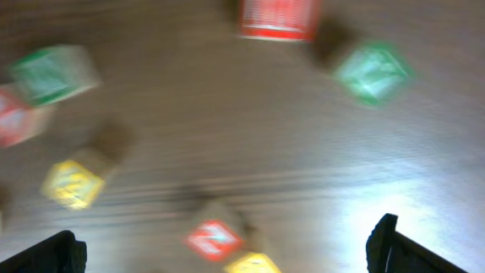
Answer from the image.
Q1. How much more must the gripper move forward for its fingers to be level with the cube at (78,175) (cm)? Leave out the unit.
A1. 10

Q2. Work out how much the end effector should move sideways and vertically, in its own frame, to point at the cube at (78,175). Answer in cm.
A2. 10 left / 3 down

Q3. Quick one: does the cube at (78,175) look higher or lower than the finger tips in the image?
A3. higher

